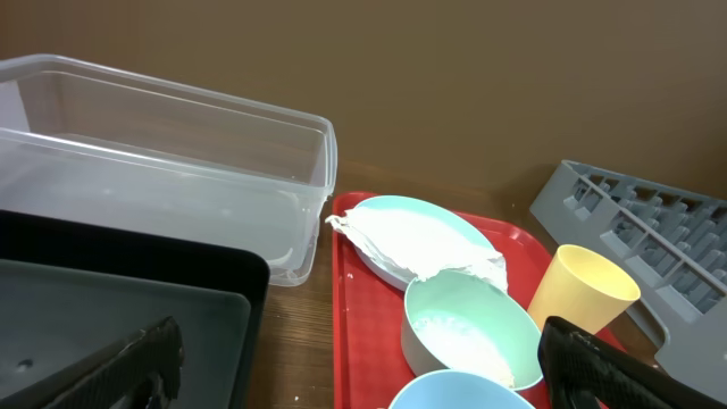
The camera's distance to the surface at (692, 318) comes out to 37.7 centimeters.
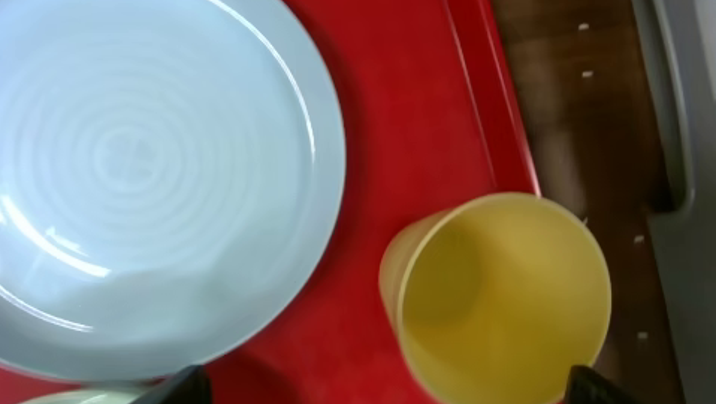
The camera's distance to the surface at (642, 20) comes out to 24.4 centimeters.
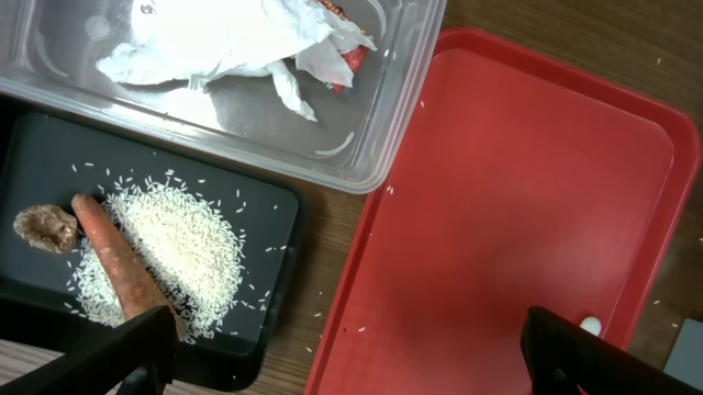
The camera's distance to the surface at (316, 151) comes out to 31.8 centimeters.
